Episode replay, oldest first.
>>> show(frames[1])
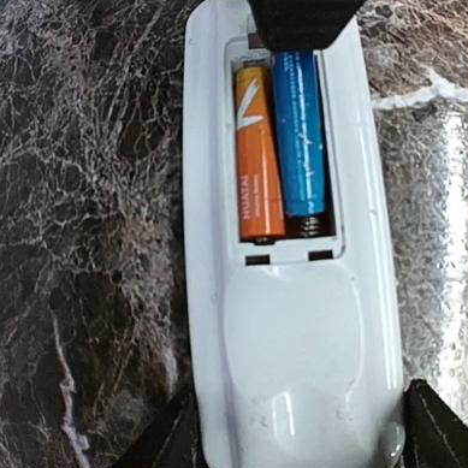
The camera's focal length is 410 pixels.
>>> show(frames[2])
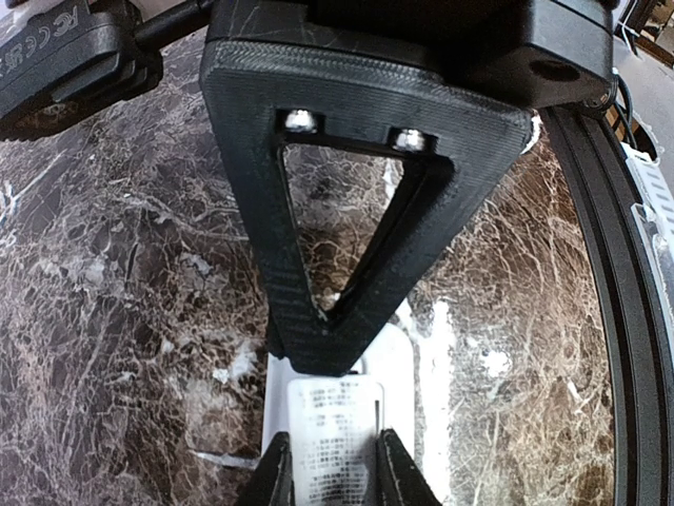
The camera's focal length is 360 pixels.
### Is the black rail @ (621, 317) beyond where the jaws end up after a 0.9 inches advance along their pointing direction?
yes

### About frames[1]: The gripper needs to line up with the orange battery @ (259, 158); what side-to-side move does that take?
0.4 inches left

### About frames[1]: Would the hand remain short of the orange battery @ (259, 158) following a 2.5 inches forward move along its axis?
no

